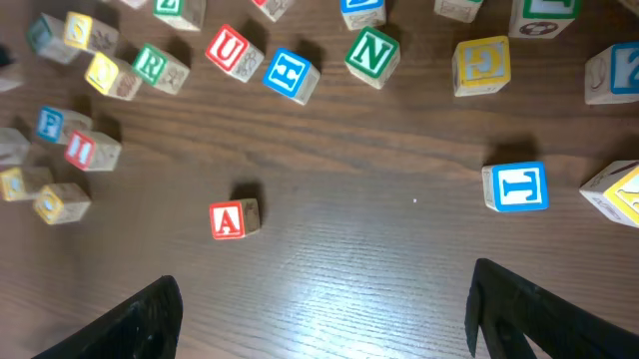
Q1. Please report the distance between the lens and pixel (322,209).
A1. About 27.0 cm.

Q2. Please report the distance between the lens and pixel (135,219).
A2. About 32.4 cm.

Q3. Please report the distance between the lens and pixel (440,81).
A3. About 24.3 cm.

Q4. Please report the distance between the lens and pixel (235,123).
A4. About 29.1 cm.

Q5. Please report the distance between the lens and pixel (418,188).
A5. About 24.9 cm.

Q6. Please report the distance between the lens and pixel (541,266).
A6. About 22.7 cm.

